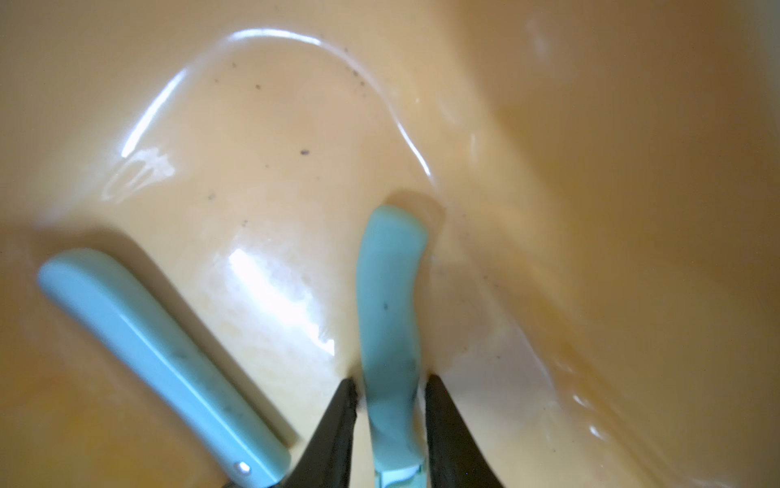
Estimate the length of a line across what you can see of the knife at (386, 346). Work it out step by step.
True size ≈ 1.9 cm
Endpoints: (360, 346), (420, 346)
Apparent size = 420 − 360 = 60 px
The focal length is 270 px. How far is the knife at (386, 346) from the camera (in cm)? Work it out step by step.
Distance = focal length × true size ÷ apparent size = 270 × 1.9 ÷ 60 = 8.6 cm
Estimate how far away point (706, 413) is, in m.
0.099
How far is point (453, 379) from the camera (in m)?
0.097
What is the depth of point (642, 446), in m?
0.103
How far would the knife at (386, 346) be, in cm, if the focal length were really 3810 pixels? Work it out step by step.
Distance = focal length × true size ÷ apparent size = 3810 × 1.9 ÷ 60 = 120.7 cm
